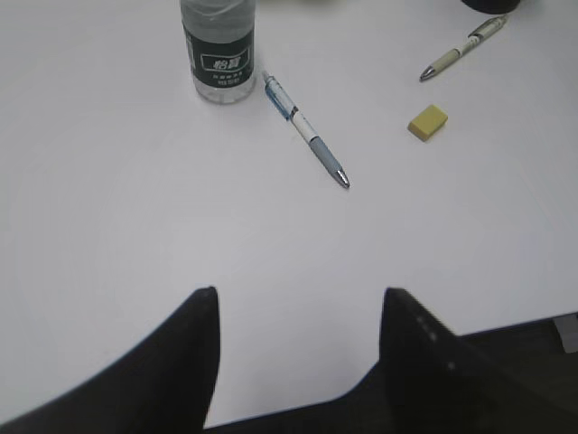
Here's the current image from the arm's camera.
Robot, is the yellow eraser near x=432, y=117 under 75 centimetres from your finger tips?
yes

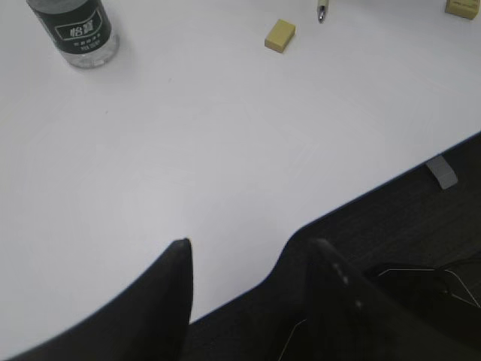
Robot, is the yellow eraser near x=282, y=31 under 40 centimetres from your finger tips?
yes

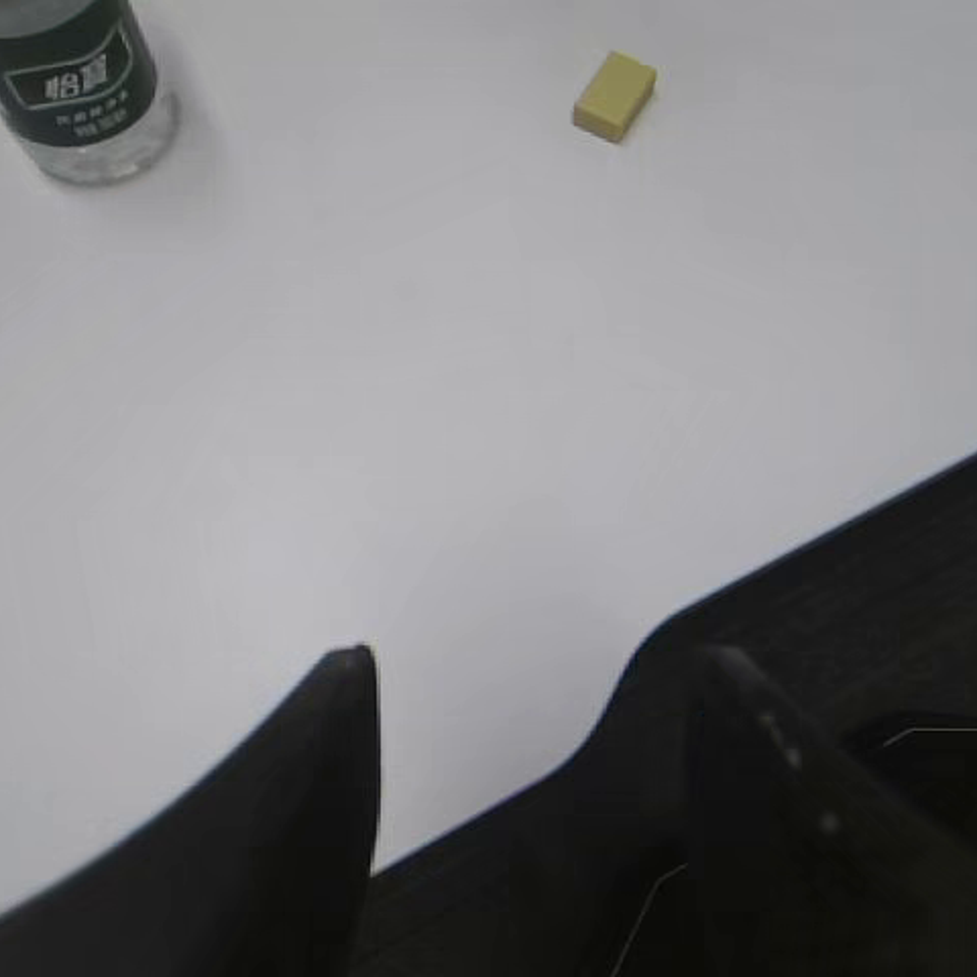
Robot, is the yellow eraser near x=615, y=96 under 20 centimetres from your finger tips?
no

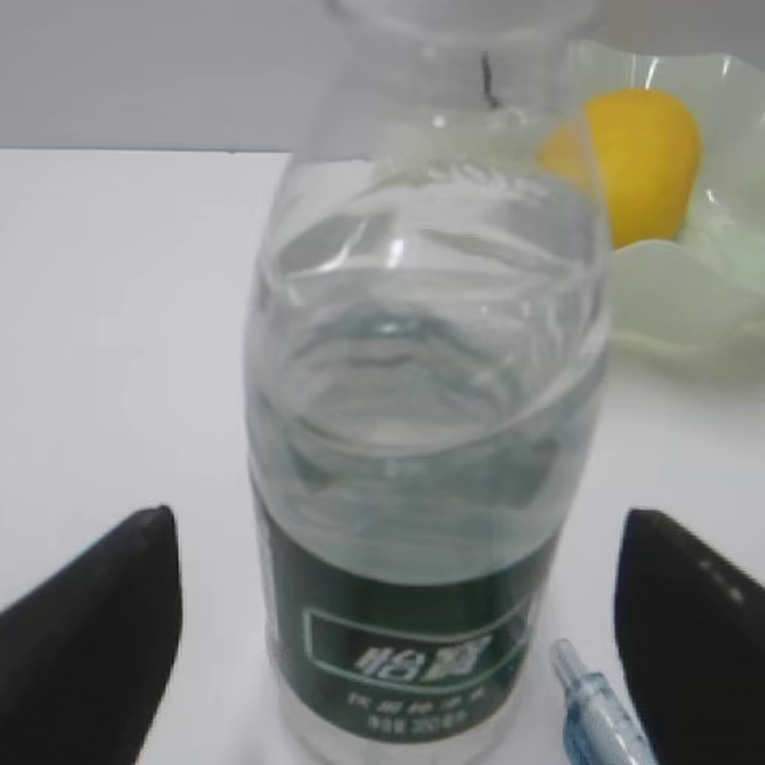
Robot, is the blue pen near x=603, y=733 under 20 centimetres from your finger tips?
yes

